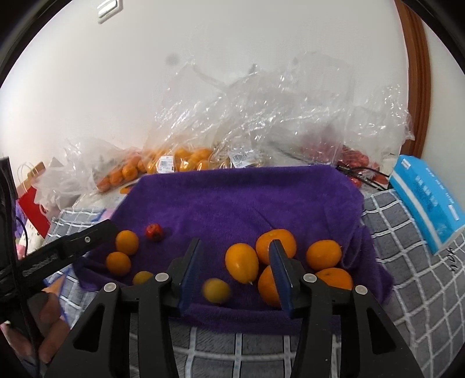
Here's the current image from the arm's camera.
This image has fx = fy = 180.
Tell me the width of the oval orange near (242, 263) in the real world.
3.3 centimeters
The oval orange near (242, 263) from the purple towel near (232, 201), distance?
12.1 centimeters
